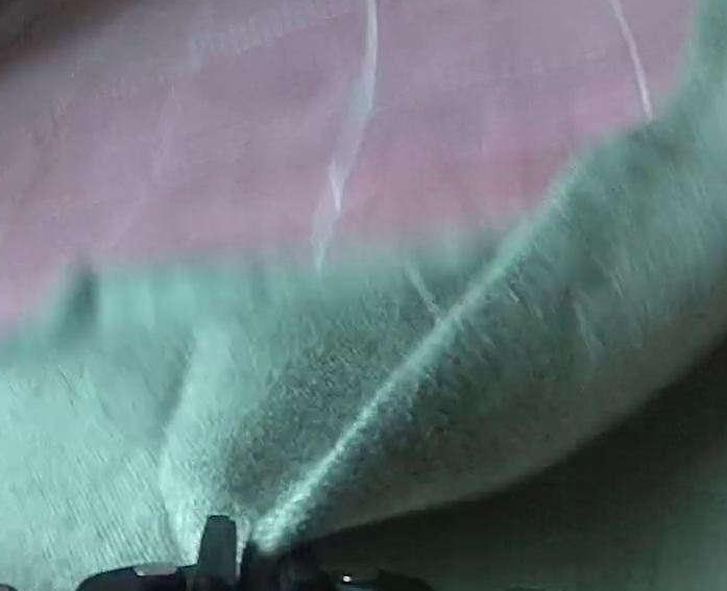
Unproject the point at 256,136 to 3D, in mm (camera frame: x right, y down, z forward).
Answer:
(-66, -101, 484)

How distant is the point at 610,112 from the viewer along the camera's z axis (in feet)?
1.152

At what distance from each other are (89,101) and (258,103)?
253 mm

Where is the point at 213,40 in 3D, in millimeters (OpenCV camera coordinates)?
(-128, -229, 661)

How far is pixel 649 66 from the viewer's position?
0.368 m

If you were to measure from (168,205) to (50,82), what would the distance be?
1.482 feet

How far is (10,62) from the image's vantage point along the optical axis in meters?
1.014

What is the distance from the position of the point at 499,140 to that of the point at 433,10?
191mm

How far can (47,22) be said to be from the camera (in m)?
1.103

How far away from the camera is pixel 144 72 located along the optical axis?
0.680 metres

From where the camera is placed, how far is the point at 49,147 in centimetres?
64.6

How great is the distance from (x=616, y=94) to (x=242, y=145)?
23.4 centimetres

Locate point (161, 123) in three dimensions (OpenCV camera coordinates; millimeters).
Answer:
(-150, -132, 568)

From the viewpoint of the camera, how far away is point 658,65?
365 mm

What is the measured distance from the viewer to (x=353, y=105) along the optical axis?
0.463 meters

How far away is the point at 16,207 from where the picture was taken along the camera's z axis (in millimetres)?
577

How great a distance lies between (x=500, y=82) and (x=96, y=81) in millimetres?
470
